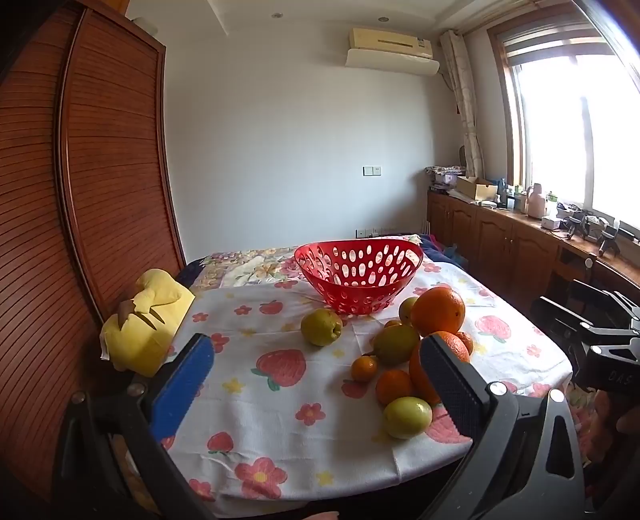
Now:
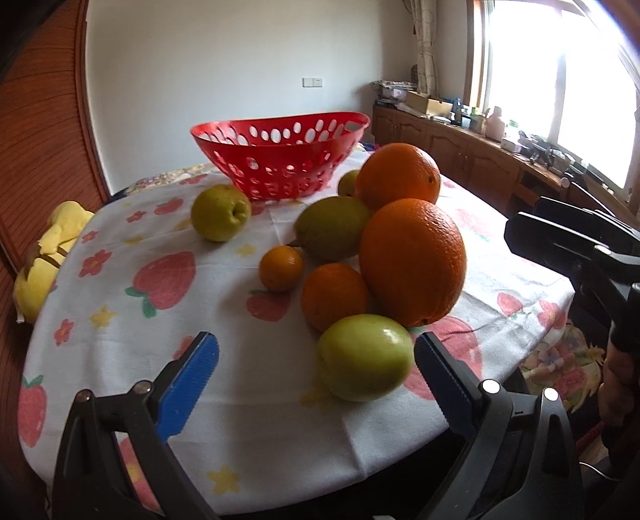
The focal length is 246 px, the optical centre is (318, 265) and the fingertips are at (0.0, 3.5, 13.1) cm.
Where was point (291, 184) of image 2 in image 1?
[367, 307]
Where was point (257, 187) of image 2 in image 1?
[344, 308]
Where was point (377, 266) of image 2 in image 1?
[418, 371]
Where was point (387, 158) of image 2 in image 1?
[431, 299]
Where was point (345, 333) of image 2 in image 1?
[398, 405]
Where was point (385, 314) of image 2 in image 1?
[419, 397]
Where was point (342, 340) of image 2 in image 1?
[396, 408]
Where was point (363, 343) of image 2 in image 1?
[407, 410]
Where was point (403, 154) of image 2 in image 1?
[442, 296]
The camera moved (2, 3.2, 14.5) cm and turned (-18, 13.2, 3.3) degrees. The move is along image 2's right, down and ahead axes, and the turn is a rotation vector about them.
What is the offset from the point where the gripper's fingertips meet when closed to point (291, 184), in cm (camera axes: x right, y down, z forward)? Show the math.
Match in image 1: (367, 307)
Lens distortion: too large to triangulate
Estimated depth ≈ 28.2 cm
Right of the camera ≈ -3.2 cm
Down from the camera ≈ -9.7 cm
Offset = (right, down, depth) − fingertips = (-3.2, -9.7, 28.2) − (0.0, 3.5, 13.1) = (-3.2, -13.2, 15.1) cm
Between the fingers? no
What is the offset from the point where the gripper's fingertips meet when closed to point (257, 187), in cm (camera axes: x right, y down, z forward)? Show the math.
Match in image 1: (344, 308)
Lens distortion: too large to triangulate
Estimated depth ≈ 28.7 cm
Right of the camera ≈ -7.5 cm
Down from the camera ≈ -9.6 cm
Offset = (right, down, depth) − fingertips = (-7.5, -9.6, 28.7) − (0.0, 3.5, 13.1) = (-7.5, -13.1, 15.6) cm
Between the fingers? no
